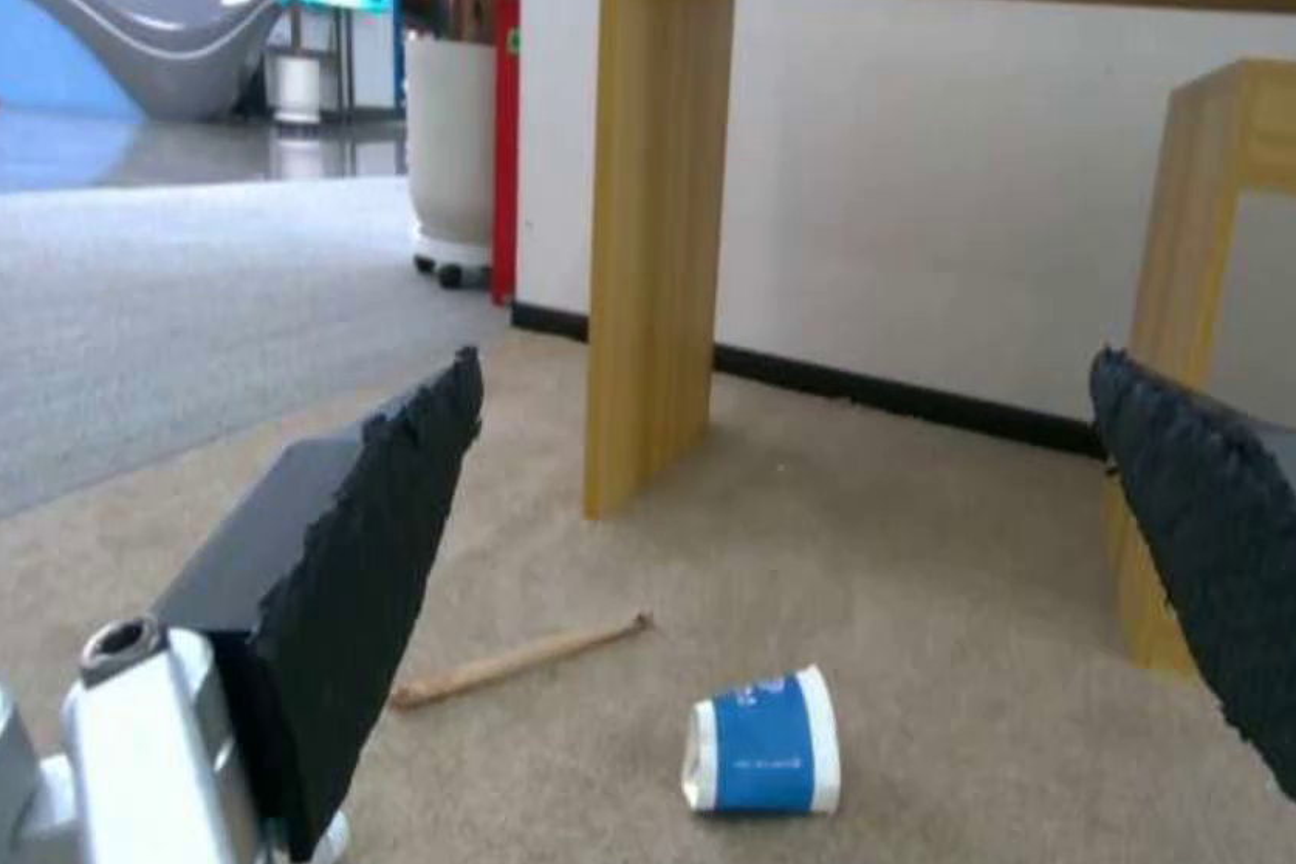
Q1. Locate the stick and estimate the distance from the camera (cm). Answer "n/a" if you can't see it.
A1. (519, 660), 71.3 cm

Q2. Find the cup and give the pixel. Answer "n/a" if you can't see it.
A2. (762, 744)

